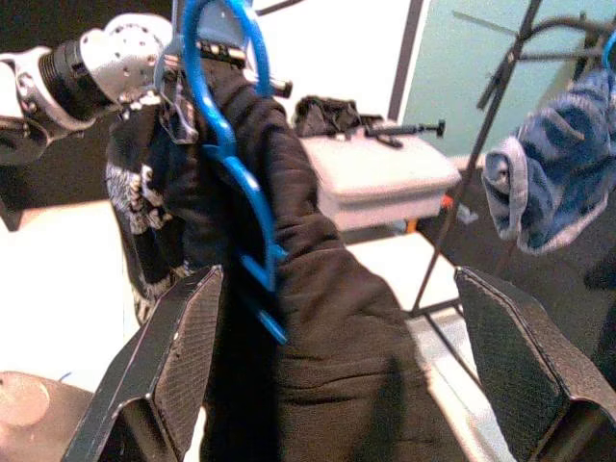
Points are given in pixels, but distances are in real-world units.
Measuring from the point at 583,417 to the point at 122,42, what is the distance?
0.327m

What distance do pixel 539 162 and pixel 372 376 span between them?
1.743 ft

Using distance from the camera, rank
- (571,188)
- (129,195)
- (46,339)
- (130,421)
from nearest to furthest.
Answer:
(130,421)
(129,195)
(571,188)
(46,339)

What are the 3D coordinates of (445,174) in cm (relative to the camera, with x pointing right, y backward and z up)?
(35.5, -100.4, 13.8)

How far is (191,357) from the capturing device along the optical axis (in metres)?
0.082

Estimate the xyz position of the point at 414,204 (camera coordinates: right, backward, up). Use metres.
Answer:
(0.283, -1.033, 0.063)

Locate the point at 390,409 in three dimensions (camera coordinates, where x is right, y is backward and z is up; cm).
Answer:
(2.8, -13.0, -6.1)

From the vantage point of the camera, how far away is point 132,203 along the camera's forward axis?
0.695 feet

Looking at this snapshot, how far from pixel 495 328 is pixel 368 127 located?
3.484ft

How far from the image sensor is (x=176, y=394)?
74mm

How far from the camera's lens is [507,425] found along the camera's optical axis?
8.4 centimetres

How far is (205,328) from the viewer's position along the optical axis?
93mm

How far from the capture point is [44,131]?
0.309m

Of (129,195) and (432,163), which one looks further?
(432,163)

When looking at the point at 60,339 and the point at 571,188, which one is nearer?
the point at 571,188

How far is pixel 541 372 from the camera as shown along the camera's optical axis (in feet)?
0.238

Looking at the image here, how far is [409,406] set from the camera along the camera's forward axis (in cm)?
13.2

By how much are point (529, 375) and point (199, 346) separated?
2.70 inches

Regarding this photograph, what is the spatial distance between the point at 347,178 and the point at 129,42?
720mm

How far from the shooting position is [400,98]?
132.5cm

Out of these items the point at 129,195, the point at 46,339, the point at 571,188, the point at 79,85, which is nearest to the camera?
the point at 129,195

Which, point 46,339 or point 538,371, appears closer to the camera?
point 538,371
